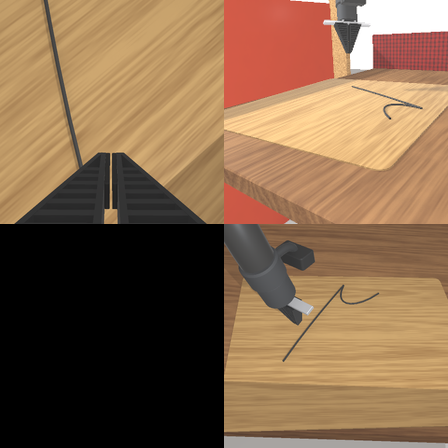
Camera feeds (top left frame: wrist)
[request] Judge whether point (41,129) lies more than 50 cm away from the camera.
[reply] no
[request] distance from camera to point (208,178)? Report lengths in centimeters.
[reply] 22.8 cm
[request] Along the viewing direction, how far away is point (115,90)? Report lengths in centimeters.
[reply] 22.7 cm
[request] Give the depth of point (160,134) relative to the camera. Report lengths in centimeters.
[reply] 22.8 cm
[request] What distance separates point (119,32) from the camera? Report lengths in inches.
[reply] 9.2 in
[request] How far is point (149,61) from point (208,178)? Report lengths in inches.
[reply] 5.4 in
